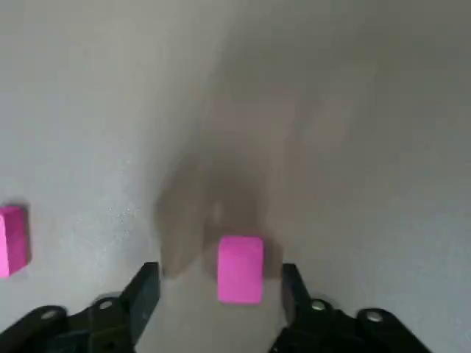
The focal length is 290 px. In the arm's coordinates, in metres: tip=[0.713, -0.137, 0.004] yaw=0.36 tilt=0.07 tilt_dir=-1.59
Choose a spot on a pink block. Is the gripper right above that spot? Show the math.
Pink block: pixel (241, 253)
Spot straight below the gripper: (221, 273)
Gap right in the picture ≈ 0.010 m
Gap up in the picture ≈ 0.016 m
Picture right, in the arm's axes = (cos(yaw), sin(yaw)) = (cos(0.36), sin(0.36)) = (0.936, 0.352)
Picture up, in the arm's axes = (-sin(yaw), cos(yaw)) = (-0.352, 0.936)
Move = gap right × picture right + gap up × picture up = 0.010 × (0.936, 0.352) + 0.016 × (-0.352, 0.936) = (0.004, 0.018) m
Target = tip + move = (0.713, -0.137) + (0.004, 0.018) = (0.717, -0.119) m
Length of the move = √(0.004² + 0.018²) = 0.018 m
Lined up (within 0.02 m)? 0.018 < 0.02, so yes
